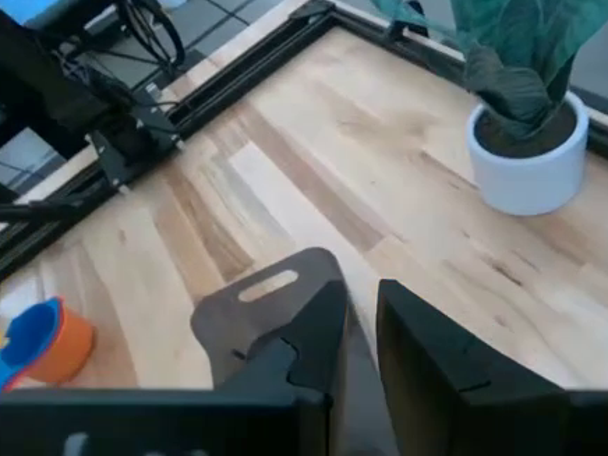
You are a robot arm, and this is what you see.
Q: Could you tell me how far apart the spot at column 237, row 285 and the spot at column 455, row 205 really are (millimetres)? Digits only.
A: 225
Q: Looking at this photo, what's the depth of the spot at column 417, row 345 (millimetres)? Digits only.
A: 74
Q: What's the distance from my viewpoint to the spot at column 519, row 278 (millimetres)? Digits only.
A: 379
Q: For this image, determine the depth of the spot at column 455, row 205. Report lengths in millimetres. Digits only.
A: 445
